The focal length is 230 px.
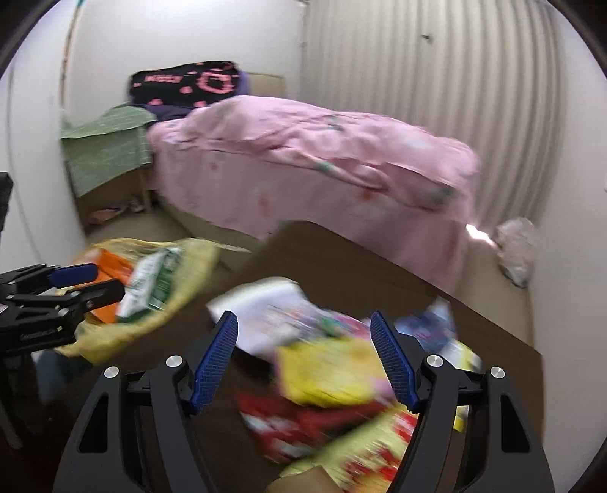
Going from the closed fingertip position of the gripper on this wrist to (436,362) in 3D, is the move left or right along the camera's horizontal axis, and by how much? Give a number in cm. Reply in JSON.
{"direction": "right", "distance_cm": 4.7}

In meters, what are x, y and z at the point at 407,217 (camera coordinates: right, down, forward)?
(0.188, -0.067, 0.393)

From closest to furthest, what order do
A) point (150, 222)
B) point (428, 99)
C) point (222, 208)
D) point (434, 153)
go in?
1. point (434, 153)
2. point (222, 208)
3. point (150, 222)
4. point (428, 99)

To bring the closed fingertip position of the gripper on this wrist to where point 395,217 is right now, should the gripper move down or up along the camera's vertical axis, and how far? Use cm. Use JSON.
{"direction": "up", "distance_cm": 10.5}

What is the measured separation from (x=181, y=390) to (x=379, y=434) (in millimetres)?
156

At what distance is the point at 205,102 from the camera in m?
1.504

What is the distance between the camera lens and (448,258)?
40.7cm

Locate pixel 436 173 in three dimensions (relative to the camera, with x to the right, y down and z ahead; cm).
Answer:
(20.1, -12.3, 30.0)

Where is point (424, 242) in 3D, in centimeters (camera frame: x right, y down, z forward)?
(22.1, -2.3, 39.0)

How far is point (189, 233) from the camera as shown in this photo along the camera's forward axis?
1244 mm

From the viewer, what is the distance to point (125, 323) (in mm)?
195

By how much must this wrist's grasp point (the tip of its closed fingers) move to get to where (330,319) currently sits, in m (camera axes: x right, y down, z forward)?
(0.024, 0.023, 0.079)

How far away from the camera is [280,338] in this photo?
18.9 centimetres

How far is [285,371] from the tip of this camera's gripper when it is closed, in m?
0.062

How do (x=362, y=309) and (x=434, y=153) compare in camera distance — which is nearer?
(x=362, y=309)

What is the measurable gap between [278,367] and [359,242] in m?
0.362

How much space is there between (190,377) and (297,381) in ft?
0.352

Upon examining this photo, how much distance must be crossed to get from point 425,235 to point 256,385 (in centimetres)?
36.5

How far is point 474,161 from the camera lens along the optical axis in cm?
67.2

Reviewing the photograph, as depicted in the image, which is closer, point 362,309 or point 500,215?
point 362,309

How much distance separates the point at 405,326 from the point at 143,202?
1.895 meters

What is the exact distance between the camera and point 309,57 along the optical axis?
2008 millimetres

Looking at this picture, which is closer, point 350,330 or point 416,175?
point 350,330

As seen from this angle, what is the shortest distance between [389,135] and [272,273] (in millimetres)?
343

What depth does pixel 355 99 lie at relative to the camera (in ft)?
6.501

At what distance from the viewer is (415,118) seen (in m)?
1.690

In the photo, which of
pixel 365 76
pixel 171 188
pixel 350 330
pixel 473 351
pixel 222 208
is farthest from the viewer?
pixel 365 76
